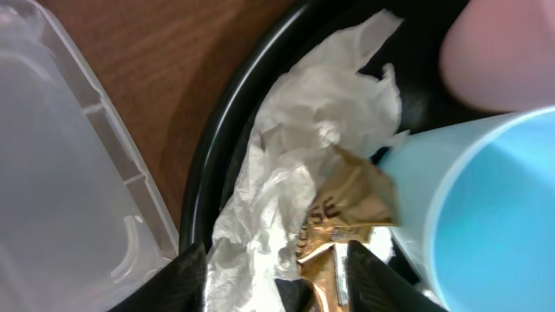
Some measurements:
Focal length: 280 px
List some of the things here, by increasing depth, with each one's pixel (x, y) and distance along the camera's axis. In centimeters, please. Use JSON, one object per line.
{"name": "pink cup", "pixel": [498, 55], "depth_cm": 9.9}
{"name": "light blue cup", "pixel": [477, 198], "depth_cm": 14.8}
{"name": "clear plastic container", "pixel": [85, 223], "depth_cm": 16.7}

